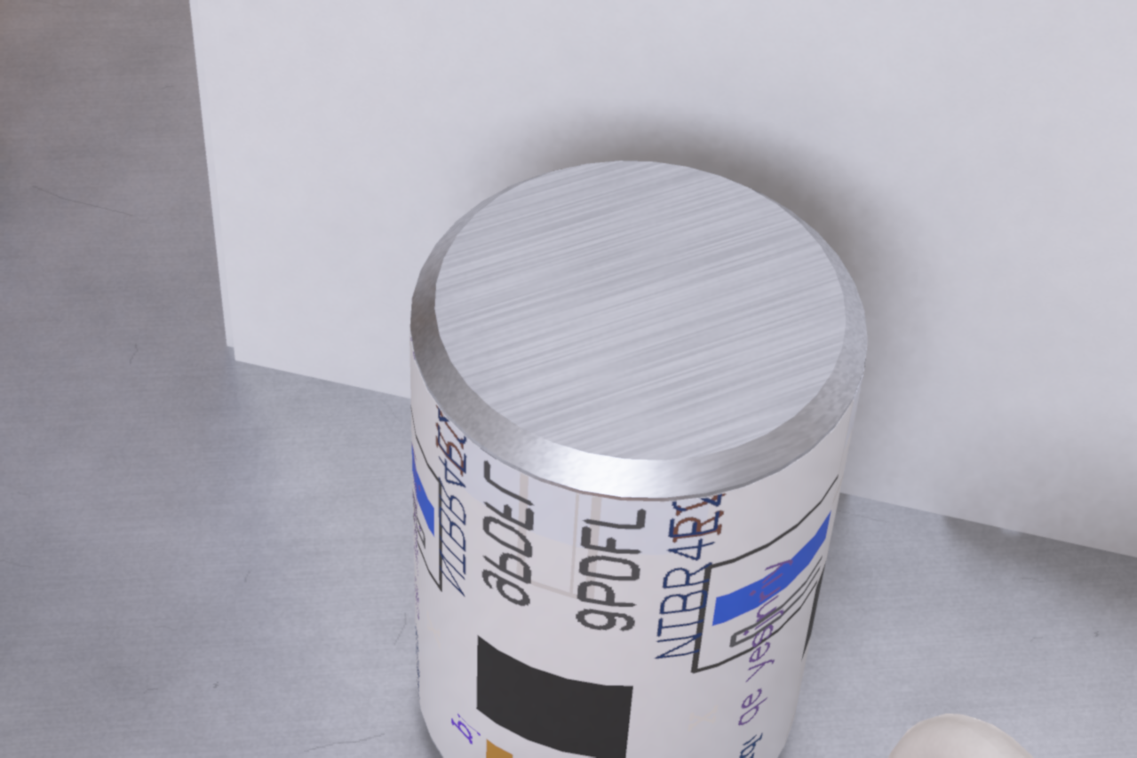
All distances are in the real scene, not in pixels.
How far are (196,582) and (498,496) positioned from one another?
126mm

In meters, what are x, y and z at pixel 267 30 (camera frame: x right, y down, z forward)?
(-0.056, -0.065, 0.432)

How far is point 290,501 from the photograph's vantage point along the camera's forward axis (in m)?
0.481

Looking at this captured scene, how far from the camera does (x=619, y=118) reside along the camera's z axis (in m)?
0.426

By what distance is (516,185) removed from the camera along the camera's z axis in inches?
15.33

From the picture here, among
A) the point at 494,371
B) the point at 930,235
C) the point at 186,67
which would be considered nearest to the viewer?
the point at 494,371

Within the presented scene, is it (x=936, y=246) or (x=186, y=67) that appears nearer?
(x=936, y=246)

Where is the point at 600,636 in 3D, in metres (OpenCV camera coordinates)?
(0.005, 0.042, 0.377)

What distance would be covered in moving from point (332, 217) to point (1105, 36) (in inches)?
6.31

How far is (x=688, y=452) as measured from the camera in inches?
13.78

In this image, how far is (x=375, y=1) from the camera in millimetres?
420

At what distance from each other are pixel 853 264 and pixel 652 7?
6.7cm

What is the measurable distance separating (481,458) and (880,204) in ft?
0.355

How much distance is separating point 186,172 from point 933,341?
192 mm

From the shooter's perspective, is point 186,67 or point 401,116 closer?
point 401,116

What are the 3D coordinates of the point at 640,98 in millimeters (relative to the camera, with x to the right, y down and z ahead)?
(13, -51, 421)

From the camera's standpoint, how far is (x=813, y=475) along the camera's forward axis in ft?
1.196

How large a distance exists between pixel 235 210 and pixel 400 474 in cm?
6.5

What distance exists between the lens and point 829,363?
14.30 inches

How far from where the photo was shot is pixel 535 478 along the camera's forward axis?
352mm

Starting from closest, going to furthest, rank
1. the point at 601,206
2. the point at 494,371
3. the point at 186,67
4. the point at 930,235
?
the point at 494,371 < the point at 601,206 < the point at 930,235 < the point at 186,67

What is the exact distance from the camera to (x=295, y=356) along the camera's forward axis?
500mm
